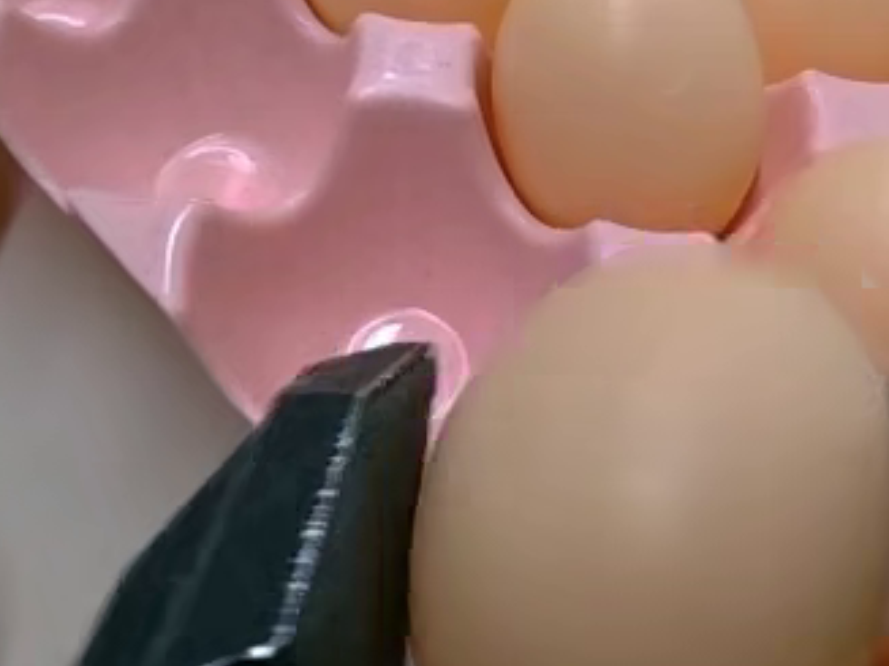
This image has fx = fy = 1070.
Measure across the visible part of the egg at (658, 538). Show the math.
Real span ≈ 3.9 cm
Edges: (432, 455), (881, 621)
Apparent span = √((881 - 432)² + (621 - 455)²) = 479 px
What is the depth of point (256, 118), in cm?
16.0
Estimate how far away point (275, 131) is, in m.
0.158
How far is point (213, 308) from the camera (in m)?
0.125
